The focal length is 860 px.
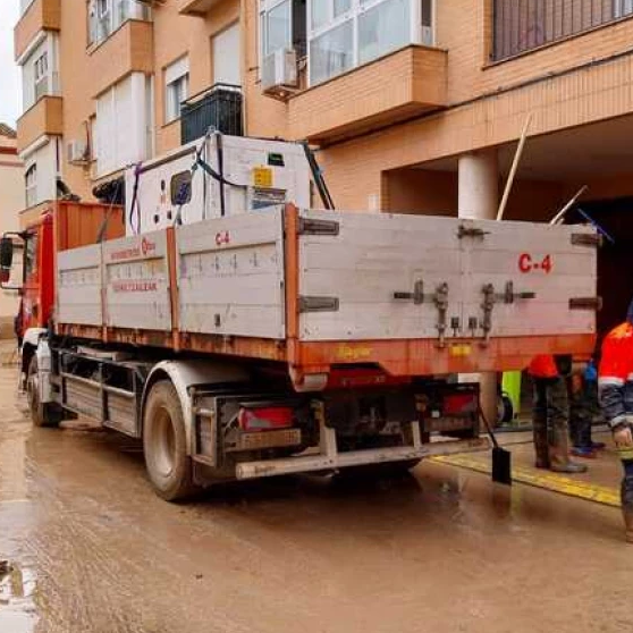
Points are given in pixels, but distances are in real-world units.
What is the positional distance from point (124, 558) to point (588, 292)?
12.6 feet

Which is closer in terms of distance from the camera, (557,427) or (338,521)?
(338,521)

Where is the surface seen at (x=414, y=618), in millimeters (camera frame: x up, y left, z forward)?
(-1588, -515, 4470)

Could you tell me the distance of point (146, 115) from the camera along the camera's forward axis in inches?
811

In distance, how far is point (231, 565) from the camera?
5.41 m

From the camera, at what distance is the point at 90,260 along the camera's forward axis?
9192mm

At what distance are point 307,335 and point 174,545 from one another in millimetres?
1798

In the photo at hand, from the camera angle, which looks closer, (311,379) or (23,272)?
(311,379)

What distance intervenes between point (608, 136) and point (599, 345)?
180 inches

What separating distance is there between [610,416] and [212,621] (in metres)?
2.91

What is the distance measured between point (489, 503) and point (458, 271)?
2.15 meters

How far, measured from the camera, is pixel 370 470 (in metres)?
7.89

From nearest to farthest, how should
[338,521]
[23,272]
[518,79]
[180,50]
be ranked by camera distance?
[338,521], [518,79], [23,272], [180,50]

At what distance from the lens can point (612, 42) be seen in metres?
8.18

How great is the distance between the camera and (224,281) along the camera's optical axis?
6.14 meters

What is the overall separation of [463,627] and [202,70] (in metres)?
15.4

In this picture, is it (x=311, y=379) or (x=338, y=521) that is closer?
(x=311, y=379)

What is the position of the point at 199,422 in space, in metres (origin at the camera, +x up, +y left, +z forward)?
(-0.79, 0.88, 6.47)

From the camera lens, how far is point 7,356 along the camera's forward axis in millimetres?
26674

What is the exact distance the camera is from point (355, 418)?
6.16m

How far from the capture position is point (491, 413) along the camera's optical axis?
10007mm

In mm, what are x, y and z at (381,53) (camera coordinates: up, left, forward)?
(3379, -843, 11155)

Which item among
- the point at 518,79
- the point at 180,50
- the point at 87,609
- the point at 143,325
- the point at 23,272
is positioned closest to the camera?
the point at 87,609
